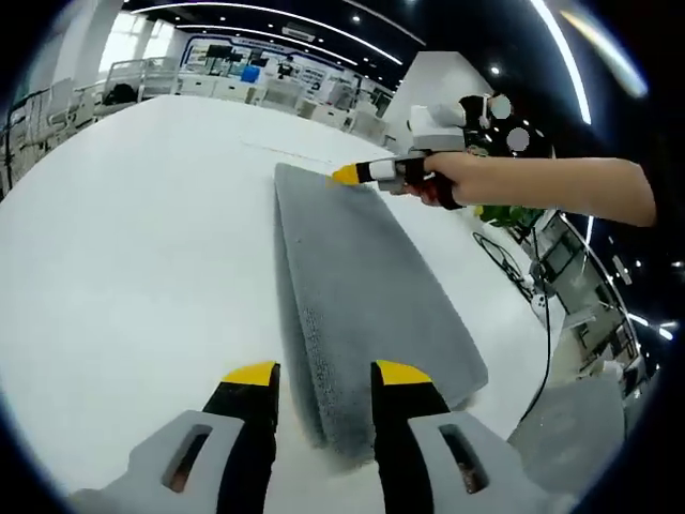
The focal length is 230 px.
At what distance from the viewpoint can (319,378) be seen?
123 mm

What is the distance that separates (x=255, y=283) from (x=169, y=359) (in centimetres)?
9.1

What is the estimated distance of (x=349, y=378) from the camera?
12.9cm

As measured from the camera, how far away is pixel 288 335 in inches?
5.89

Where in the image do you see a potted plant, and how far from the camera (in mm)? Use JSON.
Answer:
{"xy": [507, 214], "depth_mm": 565}

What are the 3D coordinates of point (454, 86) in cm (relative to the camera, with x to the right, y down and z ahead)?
(177.5, -260.6, 228.7)

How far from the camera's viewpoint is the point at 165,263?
5.59 inches

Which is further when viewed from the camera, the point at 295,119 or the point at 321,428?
the point at 295,119

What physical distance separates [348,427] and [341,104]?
3700 mm

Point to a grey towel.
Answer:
(354, 288)

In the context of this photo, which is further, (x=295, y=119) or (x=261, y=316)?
(x=295, y=119)

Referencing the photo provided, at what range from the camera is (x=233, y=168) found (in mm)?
290

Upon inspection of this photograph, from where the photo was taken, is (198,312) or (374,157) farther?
(374,157)

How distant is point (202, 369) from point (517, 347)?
443 mm

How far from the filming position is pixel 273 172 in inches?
12.91

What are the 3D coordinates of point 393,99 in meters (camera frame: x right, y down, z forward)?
(0.999, -2.802, 3.125)

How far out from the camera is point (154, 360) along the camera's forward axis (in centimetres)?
9.3

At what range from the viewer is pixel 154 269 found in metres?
0.134

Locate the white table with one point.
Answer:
[128,247]

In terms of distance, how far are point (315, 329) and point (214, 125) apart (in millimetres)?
526
